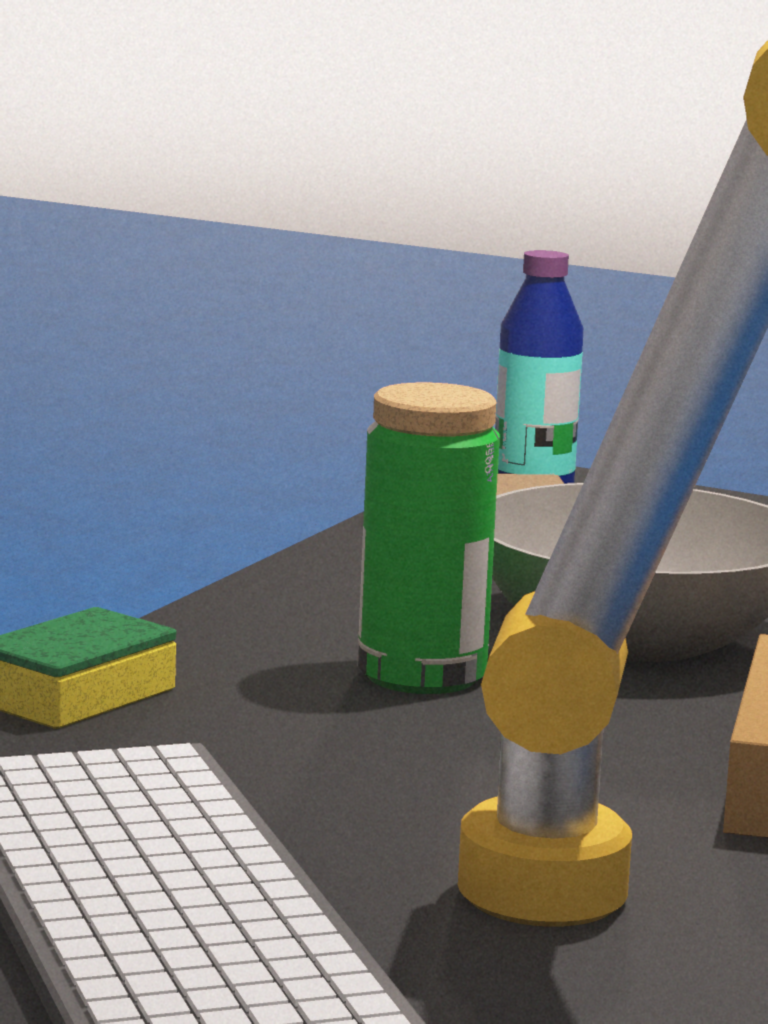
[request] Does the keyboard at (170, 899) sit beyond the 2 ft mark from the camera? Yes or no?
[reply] Yes.
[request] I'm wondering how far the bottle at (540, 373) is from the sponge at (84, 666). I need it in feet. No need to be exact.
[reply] 2 ft.
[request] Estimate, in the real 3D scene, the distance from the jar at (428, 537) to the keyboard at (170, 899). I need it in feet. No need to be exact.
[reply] 1 ft.
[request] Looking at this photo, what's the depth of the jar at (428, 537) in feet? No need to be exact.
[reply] 5 ft.
